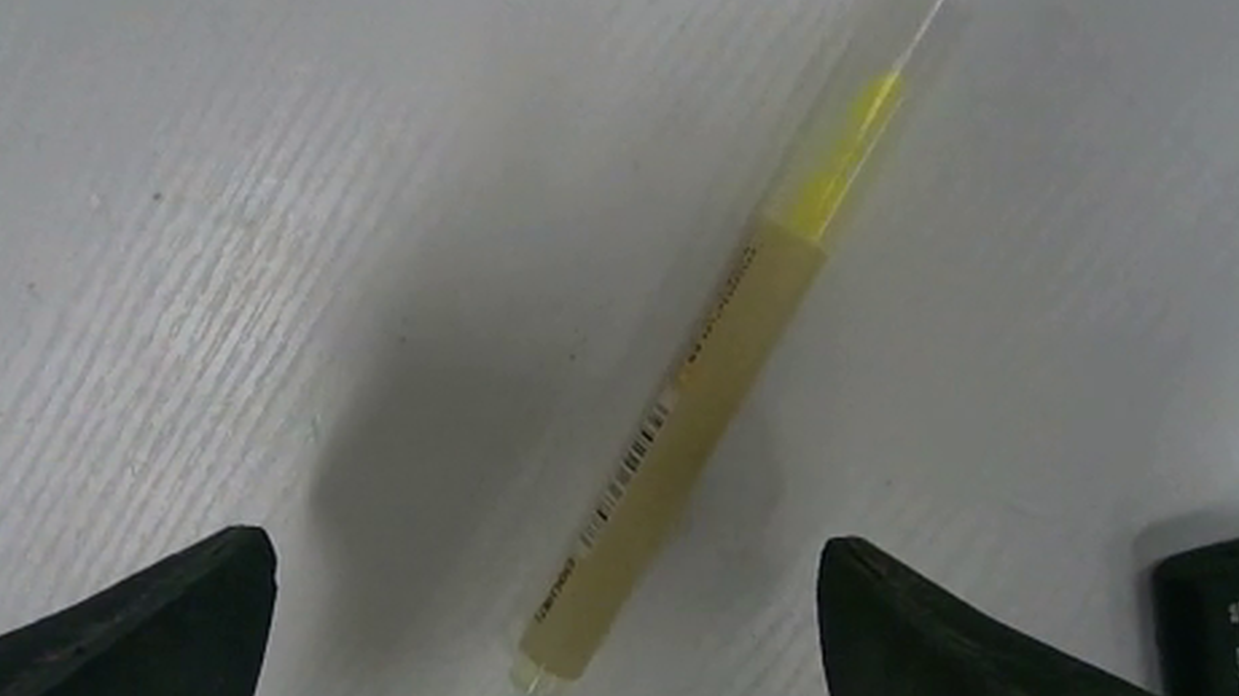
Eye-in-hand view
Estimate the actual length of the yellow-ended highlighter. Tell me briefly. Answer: I'd guess 0.111 m.
